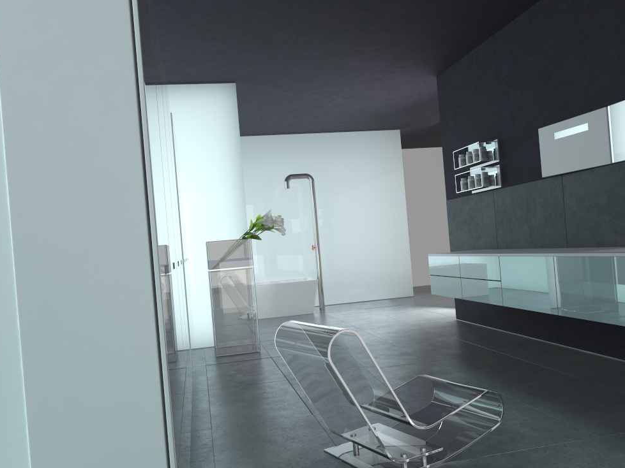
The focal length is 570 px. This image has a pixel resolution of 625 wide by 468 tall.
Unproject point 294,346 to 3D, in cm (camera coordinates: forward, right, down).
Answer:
(326, -10, 65)

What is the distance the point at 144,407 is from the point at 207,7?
4.94 m

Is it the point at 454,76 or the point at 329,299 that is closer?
the point at 454,76

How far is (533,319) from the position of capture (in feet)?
22.2

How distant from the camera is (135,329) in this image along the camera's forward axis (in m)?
1.65

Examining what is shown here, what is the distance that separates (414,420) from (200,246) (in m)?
5.25

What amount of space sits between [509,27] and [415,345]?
3993mm

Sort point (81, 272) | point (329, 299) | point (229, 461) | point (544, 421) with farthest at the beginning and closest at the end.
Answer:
point (329, 299), point (544, 421), point (229, 461), point (81, 272)

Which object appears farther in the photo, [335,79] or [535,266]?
[335,79]

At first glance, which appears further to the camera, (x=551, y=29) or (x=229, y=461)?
(x=551, y=29)

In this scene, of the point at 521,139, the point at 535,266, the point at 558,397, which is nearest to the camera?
the point at 558,397

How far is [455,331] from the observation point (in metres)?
7.74

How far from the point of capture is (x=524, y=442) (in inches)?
138

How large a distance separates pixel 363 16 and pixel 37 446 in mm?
5690

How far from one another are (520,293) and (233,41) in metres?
4.25

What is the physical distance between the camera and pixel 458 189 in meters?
7.91

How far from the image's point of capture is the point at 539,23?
20.6 ft

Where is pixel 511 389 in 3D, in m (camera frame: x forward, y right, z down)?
(4.69, 1.65, 1.30)

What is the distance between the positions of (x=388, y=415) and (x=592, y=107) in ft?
12.8

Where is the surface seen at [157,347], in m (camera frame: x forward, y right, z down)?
(1.66, -0.46, 0.33)

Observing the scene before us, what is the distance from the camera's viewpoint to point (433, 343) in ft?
22.9

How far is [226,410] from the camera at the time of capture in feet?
15.6

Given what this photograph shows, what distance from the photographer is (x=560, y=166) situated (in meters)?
5.92
